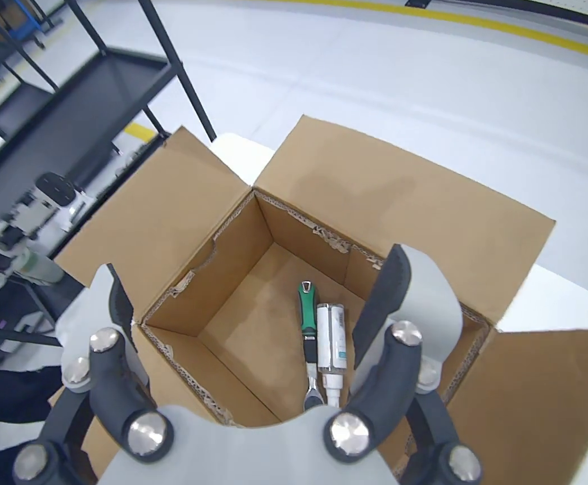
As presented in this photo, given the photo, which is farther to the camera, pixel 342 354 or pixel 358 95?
pixel 358 95

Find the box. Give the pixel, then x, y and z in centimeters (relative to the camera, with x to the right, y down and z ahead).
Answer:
[405,203], at (11.7, -3.8, 30.2)

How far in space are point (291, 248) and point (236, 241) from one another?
10.7 cm

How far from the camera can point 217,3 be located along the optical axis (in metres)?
2.269

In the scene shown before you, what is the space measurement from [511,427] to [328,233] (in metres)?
0.218

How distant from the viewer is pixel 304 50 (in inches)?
69.08

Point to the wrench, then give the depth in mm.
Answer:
(306, 327), 402 mm

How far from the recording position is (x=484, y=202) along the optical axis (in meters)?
0.285

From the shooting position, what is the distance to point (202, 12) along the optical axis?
2258 mm

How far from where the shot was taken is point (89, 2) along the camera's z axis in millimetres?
2778

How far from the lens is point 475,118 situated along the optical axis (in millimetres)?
1330

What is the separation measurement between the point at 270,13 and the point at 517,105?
1830 millimetres

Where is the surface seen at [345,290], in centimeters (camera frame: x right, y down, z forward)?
(7.7, 8.0, 43.9)

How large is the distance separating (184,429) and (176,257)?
296 millimetres

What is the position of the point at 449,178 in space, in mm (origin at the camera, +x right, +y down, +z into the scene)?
(162, -65, 298)

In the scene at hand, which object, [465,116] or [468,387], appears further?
[465,116]

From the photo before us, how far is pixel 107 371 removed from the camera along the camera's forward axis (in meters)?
0.066

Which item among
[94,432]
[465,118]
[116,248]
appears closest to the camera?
[94,432]

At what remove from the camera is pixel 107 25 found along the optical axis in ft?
7.810
